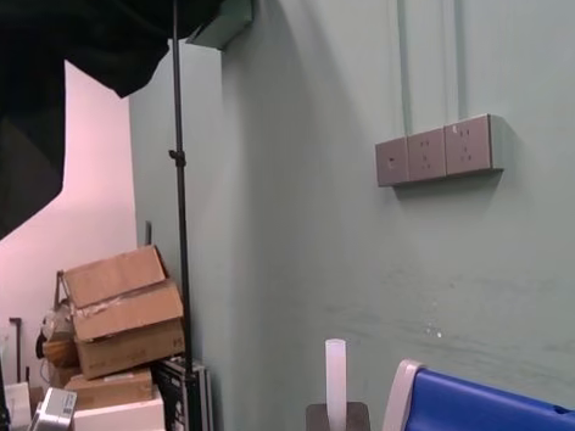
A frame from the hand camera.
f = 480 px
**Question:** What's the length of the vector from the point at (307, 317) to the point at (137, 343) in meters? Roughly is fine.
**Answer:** 0.9 metres

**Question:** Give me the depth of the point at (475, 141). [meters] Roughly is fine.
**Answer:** 0.8 metres

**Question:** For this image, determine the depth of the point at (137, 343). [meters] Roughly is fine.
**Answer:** 1.8 metres

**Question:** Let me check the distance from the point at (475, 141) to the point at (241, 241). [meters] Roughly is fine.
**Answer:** 0.9 metres

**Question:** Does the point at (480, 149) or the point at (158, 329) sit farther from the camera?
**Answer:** The point at (158, 329)

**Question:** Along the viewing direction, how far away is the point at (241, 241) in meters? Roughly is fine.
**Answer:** 1.5 metres

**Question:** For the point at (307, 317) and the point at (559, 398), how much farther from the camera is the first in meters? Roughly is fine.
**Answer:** 0.6 metres

